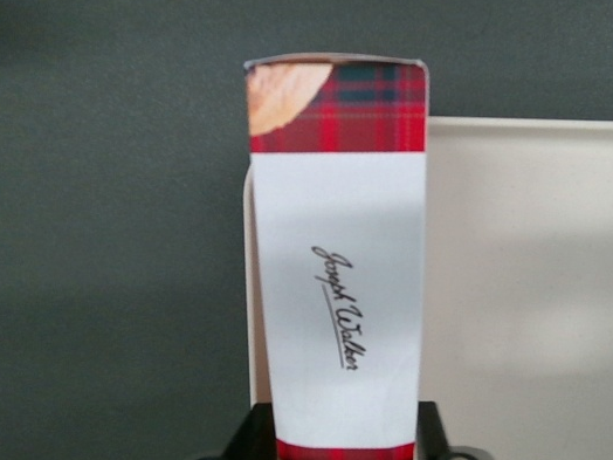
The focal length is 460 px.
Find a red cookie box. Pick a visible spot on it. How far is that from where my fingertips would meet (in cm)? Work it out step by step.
Where the fingertips would meet: at (340, 417), depth ≈ 16.3 cm
Red cookie box: at (338, 276), depth ≈ 12.8 cm
Forward = object depth - fingertip depth = 12.8 - 16.3 = -3.5 cm
Right of the fingertips ≈ 0.2 cm
Down from the fingertips ≈ -5.1 cm
Distance = √(forward² + right² + down²) = √((-3.5)² + 0.2² + (-5.1)²) = 6.2 cm
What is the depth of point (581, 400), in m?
0.226
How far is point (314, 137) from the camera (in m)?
0.117
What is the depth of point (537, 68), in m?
0.205
